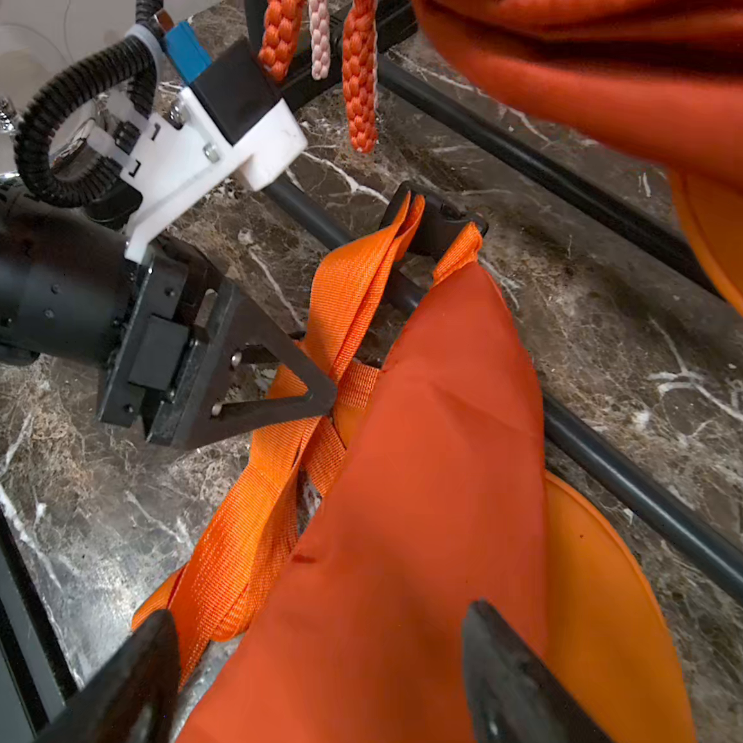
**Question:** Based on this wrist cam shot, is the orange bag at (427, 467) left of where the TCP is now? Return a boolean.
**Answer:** False

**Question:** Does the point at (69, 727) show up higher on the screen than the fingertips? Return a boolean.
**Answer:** False

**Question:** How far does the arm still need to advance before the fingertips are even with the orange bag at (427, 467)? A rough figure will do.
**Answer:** 104 mm

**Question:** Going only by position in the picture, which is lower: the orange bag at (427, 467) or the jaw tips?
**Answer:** The jaw tips

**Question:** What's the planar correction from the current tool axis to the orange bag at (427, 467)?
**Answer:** 49 mm to the right; 37 mm down

